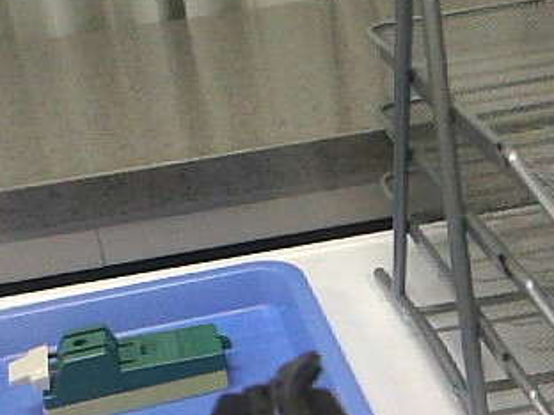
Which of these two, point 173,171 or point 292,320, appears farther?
point 173,171

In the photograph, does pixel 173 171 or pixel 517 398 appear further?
pixel 173 171

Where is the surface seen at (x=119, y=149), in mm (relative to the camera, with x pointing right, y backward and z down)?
(-136, -755, -50)

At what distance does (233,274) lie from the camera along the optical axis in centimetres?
65.8

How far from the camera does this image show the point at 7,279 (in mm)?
738

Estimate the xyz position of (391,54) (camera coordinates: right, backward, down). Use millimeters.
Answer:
(74, -571, -99)

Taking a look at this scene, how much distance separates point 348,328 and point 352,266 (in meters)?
0.094

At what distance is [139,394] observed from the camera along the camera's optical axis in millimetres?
553

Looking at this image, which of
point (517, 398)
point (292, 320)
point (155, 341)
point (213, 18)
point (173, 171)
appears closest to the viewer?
point (517, 398)

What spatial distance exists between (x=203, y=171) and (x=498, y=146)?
36.1 cm

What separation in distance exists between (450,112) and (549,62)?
0.631 feet

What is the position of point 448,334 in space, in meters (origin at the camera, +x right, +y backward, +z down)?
(0.115, -0.584, 0.086)

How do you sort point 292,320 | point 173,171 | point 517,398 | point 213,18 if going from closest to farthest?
point 517,398
point 292,320
point 173,171
point 213,18

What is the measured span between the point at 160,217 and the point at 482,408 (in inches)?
13.67

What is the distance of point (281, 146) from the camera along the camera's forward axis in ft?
2.358

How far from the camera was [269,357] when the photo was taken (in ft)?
1.953

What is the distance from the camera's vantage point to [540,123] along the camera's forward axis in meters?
0.509

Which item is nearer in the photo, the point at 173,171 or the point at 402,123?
the point at 402,123

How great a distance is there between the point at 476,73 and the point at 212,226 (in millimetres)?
262

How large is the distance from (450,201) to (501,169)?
0.199ft

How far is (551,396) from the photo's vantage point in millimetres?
513

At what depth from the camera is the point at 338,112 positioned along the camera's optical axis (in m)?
0.780

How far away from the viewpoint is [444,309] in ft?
1.990
